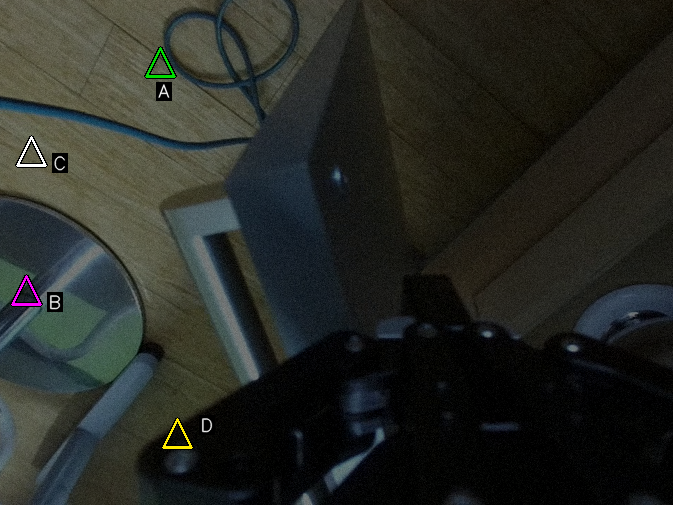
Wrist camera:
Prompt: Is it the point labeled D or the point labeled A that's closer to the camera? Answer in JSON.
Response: {"estimate": "point labeled D"}

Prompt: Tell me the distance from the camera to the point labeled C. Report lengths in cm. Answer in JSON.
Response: {"estimate_cm": 90}

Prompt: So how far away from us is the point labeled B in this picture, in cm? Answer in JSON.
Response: {"estimate_cm": 102}

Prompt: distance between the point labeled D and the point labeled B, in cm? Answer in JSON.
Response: {"estimate_cm": 110}

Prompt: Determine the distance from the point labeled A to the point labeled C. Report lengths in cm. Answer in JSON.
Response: {"estimate_cm": 30}

